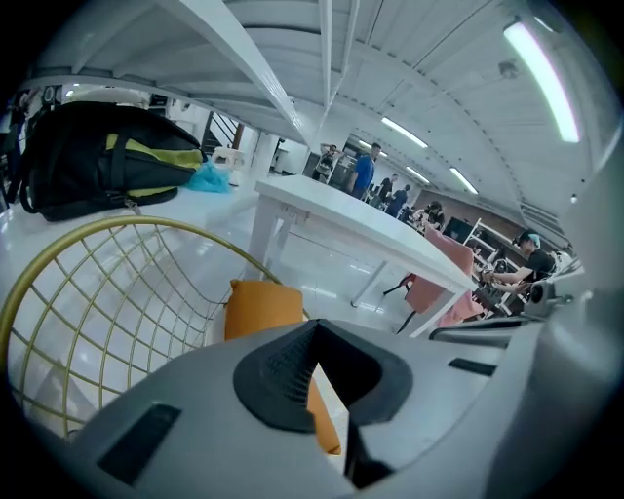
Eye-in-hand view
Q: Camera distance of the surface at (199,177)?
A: Roughly 36.6 cm.
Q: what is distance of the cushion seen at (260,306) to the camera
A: Around 26.4 cm.
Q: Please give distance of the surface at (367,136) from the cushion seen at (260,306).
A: ~596.0 cm
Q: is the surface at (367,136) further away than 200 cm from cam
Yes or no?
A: yes
